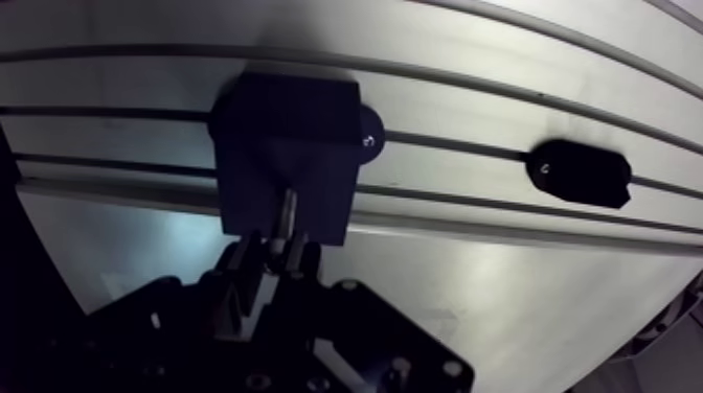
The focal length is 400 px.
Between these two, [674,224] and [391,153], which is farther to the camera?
[674,224]

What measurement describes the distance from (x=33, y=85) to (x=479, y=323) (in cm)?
48.9

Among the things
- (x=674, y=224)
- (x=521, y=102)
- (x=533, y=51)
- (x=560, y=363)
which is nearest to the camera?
(x=533, y=51)

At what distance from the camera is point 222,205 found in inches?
8.60

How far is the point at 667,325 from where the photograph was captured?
0.441 m

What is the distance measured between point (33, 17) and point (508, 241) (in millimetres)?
417

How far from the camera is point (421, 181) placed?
0.297 meters

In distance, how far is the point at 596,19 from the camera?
20.0cm

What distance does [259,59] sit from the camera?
230 millimetres

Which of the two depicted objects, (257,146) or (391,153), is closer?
(257,146)

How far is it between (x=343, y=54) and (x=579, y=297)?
371 millimetres

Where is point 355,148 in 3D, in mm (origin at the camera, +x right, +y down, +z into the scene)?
(4, -28, 194)

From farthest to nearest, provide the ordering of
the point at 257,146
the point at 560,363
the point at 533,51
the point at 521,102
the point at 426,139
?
the point at 560,363 → the point at 426,139 → the point at 521,102 → the point at 533,51 → the point at 257,146

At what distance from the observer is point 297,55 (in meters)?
0.233

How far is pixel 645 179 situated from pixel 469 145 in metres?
0.193

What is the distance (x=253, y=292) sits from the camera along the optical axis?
0.157 m

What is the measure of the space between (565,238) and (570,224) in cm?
1.5

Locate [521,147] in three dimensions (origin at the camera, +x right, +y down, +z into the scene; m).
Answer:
(0.128, -0.044, 0.274)

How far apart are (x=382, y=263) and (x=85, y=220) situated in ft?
0.901

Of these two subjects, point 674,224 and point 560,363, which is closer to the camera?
point 674,224

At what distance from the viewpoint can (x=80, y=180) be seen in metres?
0.294

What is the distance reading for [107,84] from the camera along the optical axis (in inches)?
9.22

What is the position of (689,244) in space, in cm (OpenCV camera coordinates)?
(42.1, 4.5, 35.8)
